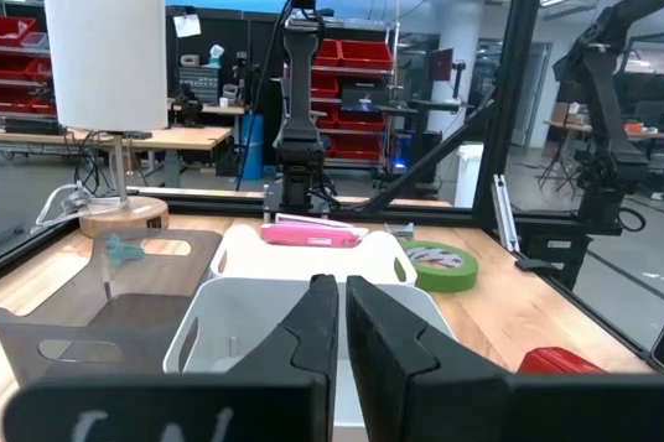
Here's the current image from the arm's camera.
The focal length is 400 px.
If things can only be pushed leftward in the camera's view, which of the pink stapler located at 296,230 or the green tape located at 450,279 should be pushed to widen the gap between them?
The pink stapler.
To shift a zoomed-in viewing window from the pink stapler located at 296,230 over to the green tape located at 450,279, would the window move right or left?
Right.
